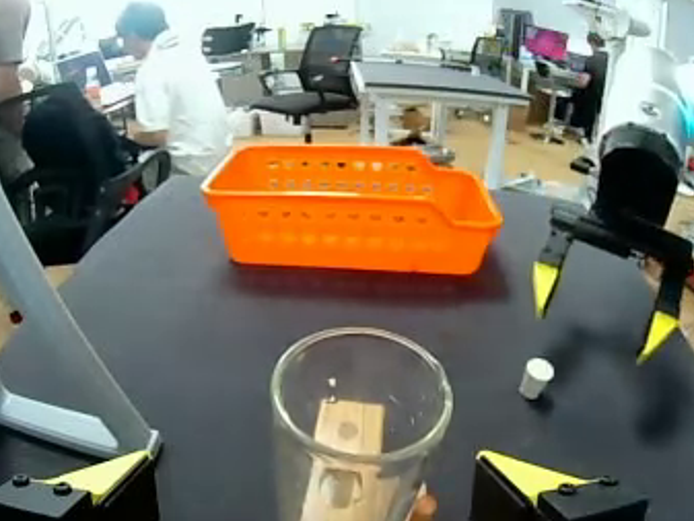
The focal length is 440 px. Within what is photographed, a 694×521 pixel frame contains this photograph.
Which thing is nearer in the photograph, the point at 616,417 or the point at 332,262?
the point at 616,417

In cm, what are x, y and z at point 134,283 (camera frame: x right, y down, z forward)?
(-22.2, 2.1, 42.1)

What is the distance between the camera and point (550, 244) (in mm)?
327

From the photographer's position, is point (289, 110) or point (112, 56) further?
point (112, 56)

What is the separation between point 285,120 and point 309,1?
173.9 centimetres

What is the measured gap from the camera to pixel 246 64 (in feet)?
7.55

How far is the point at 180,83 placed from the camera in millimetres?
1498

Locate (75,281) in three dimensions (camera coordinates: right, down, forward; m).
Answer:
(-0.302, 0.018, 0.420)

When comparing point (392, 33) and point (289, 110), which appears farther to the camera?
point (392, 33)

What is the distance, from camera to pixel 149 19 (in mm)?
1397

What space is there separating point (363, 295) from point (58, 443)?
0.29m

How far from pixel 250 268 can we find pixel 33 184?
3.509 feet

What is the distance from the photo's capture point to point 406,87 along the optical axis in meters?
1.59

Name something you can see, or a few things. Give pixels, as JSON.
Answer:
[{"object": "clear test tube", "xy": [353, 466]}]

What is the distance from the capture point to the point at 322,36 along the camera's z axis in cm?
258.4

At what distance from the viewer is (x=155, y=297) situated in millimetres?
400

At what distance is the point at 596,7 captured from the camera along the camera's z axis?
5.322ft

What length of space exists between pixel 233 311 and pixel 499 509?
0.33 m
